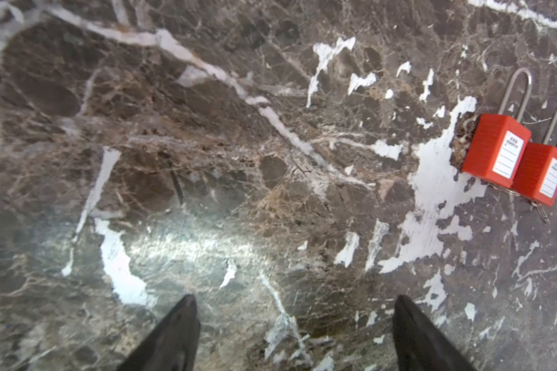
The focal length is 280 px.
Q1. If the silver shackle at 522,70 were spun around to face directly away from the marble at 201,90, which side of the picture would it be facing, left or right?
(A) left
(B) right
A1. B

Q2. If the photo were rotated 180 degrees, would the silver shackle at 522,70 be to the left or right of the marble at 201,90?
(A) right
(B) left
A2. B

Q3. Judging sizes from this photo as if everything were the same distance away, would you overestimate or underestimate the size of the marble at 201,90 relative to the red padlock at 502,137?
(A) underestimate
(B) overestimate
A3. B

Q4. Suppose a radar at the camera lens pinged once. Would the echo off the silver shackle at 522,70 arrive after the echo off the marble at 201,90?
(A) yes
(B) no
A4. A

